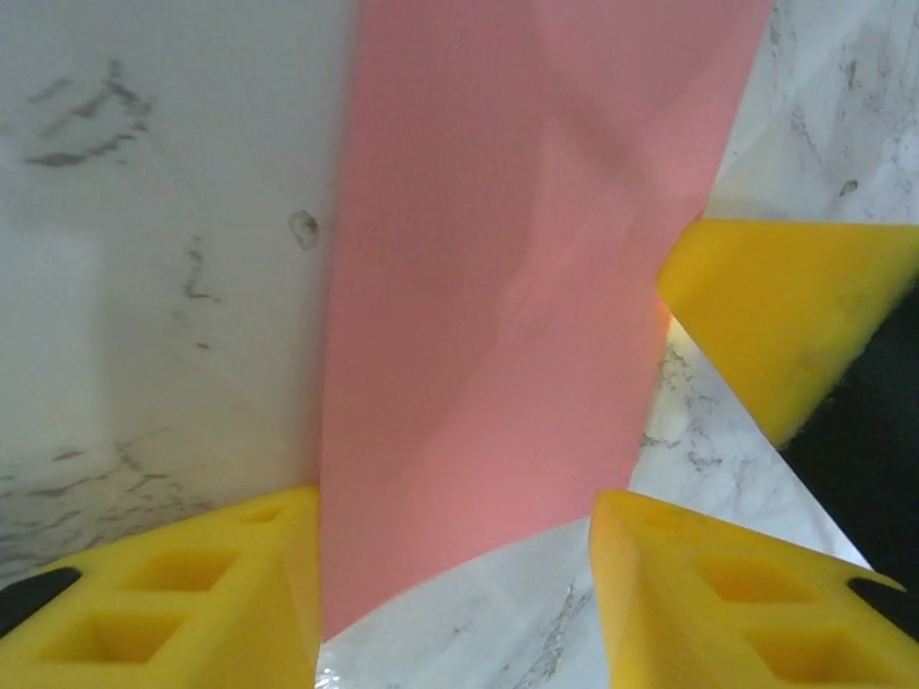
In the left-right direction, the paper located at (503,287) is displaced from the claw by 0.7 centimetres to the right.
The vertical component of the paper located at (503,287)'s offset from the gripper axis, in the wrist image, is 3.1 centimetres up.
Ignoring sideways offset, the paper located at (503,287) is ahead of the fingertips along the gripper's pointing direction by 2.6 centimetres.
